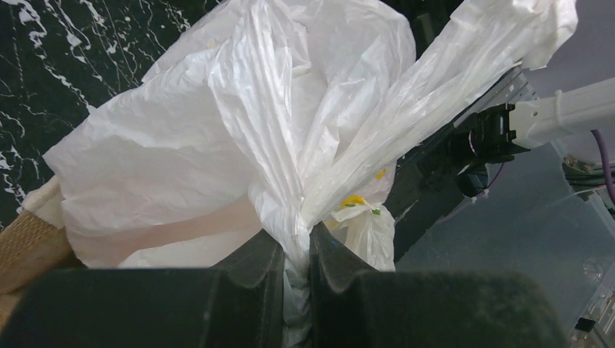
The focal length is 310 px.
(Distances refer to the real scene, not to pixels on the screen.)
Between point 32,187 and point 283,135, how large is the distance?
444 mm

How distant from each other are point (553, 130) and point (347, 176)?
1.580 feet

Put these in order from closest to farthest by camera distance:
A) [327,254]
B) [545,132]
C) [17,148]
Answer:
[327,254], [17,148], [545,132]

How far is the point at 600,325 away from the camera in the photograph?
26.23 inches

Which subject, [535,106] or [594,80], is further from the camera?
[594,80]

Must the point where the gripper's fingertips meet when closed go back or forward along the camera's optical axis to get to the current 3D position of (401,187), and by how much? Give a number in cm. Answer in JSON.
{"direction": "forward", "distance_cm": 42.6}

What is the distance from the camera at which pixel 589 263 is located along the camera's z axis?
70.8 centimetres

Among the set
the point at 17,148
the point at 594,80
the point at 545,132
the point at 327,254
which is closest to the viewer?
the point at 327,254

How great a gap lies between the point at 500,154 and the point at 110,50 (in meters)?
0.623

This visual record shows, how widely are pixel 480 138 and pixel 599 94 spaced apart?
15.8 cm

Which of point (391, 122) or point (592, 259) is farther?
point (592, 259)

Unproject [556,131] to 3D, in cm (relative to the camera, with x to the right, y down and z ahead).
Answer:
(35.6, -6.4, 43.3)

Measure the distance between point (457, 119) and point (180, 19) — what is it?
0.554 metres

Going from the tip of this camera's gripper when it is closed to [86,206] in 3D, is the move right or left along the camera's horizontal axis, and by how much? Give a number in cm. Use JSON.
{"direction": "left", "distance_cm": 11.5}

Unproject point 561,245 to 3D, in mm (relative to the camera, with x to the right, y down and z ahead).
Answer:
(578, 152, 688)

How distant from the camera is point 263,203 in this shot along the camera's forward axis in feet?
0.335

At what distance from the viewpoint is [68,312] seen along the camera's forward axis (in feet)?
0.100

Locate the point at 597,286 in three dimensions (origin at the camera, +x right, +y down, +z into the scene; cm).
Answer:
(67.0, 24.9, 70.3)

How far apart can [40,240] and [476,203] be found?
67.5 cm

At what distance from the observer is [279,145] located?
0.105m

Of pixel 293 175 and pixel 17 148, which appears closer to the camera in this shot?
pixel 293 175

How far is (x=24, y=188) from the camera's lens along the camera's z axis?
39.1cm

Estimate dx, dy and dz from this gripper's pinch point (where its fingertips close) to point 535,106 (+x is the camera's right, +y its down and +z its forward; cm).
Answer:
(34.2, -12.1, 30.1)

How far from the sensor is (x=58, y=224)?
0.200 metres

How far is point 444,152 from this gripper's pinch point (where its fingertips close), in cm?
54.8

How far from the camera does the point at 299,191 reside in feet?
0.328

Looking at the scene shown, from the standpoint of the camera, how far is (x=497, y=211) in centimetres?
64.2
